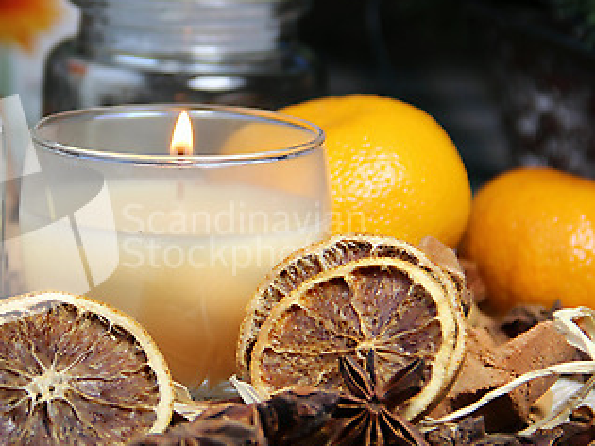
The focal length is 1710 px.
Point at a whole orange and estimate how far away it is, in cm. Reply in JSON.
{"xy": [390, 169], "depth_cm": 49.3}
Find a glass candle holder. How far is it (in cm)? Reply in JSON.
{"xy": [170, 218], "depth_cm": 44.2}
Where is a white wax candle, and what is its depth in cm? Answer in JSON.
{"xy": [172, 261], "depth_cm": 44.0}
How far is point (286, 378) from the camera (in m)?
0.428
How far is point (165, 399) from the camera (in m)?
0.415
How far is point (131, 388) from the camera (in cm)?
41.7
